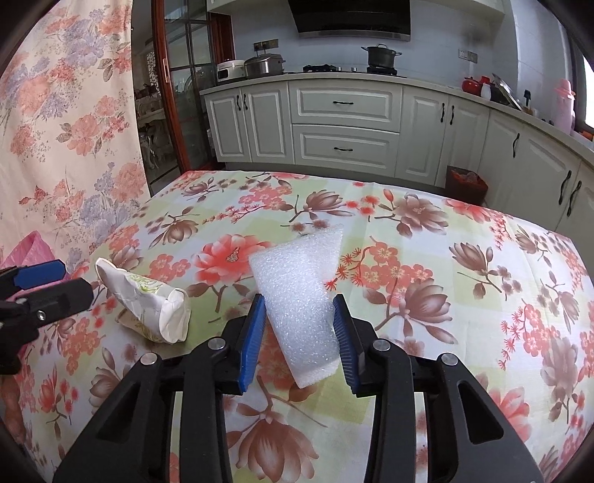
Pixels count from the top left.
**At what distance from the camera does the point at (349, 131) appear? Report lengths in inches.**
approx. 52.9 inches

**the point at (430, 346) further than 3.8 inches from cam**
yes

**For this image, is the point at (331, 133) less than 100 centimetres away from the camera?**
no

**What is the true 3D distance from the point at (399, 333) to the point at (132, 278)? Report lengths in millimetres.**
approx. 207 millimetres

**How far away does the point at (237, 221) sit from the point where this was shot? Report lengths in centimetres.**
approx. 27.2 centimetres

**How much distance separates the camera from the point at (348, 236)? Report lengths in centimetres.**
approx. 23.5 centimetres

